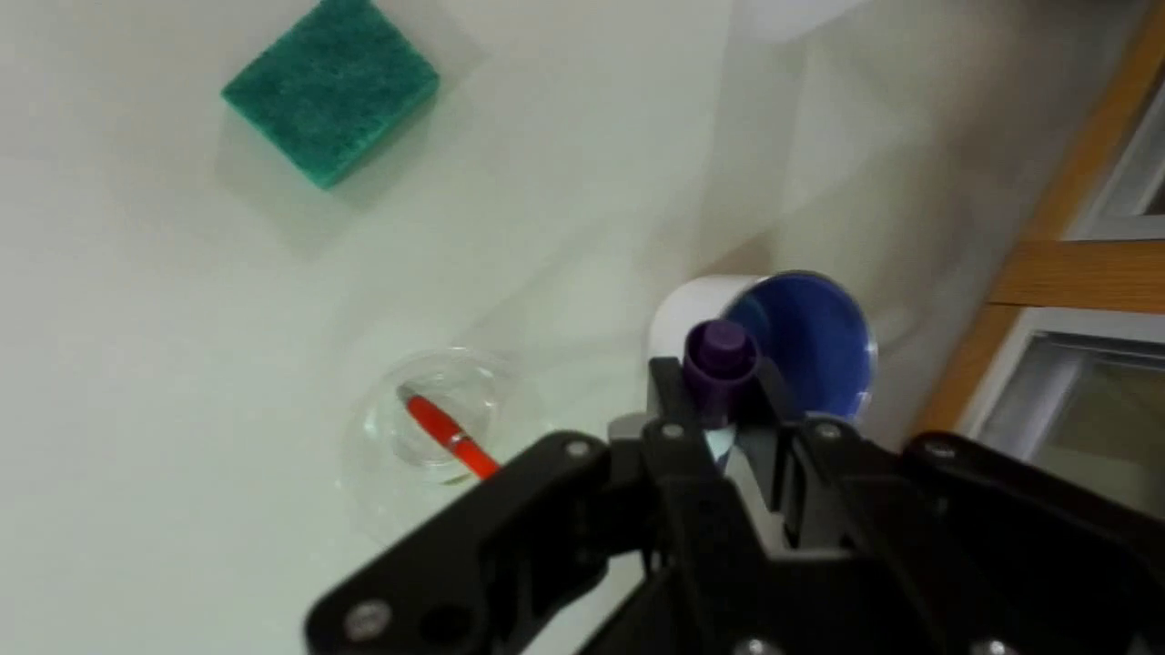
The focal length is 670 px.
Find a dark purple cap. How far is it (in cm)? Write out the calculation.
Location: (722, 360)
Opposite edges: (720, 319), (720, 427)
Size in the image = 427 − 319 = 108 px
Physical size ≈ 2.6 cm
Distance = focal length × physical size ÷ size in the image = 670 × 2.6 ÷ 108 = 16.1 cm
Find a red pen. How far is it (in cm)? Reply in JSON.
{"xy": [439, 424], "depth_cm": 32.7}
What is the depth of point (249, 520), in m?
0.345
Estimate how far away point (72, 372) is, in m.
0.315
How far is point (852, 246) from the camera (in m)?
0.439
